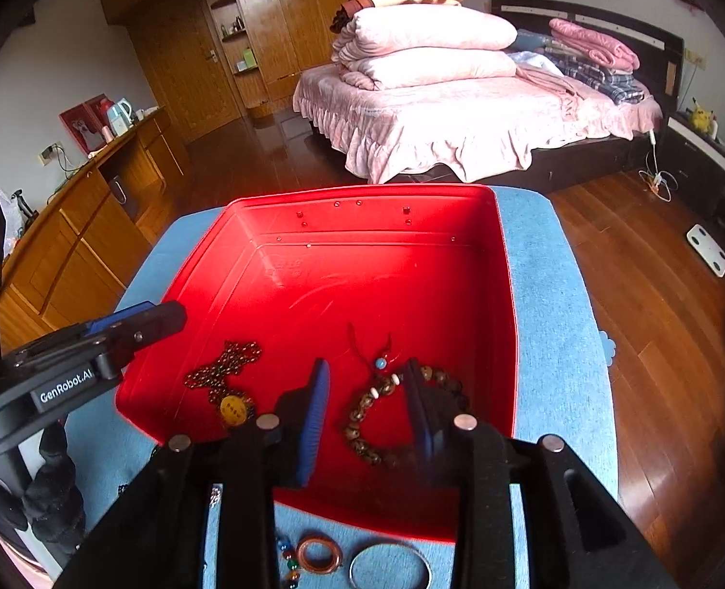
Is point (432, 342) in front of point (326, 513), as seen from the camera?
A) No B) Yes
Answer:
A
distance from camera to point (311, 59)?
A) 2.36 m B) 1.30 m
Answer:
A
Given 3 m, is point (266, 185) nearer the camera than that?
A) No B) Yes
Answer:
B
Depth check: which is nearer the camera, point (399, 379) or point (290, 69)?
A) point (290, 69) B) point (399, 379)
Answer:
B
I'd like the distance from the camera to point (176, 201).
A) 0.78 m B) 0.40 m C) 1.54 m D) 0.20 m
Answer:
C
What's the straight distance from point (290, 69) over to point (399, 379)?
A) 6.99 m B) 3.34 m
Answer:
B
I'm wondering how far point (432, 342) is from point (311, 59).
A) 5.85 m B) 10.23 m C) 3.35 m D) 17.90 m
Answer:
C
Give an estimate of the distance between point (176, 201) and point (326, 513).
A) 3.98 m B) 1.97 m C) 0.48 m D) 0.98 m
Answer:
B
